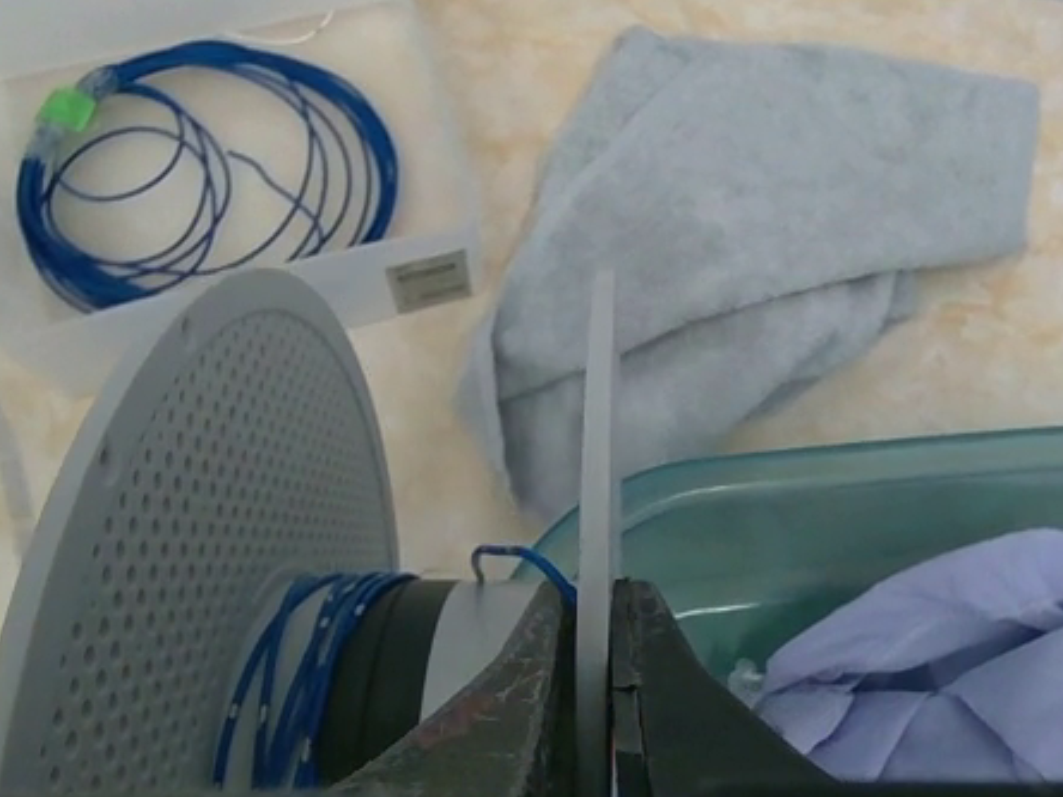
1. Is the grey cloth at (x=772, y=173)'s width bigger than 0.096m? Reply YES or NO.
YES
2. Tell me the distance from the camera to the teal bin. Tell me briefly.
Depth: 0.339m.
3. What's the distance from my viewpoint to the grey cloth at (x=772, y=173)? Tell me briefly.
The camera is 0.401m from the grey cloth at (x=772, y=173).
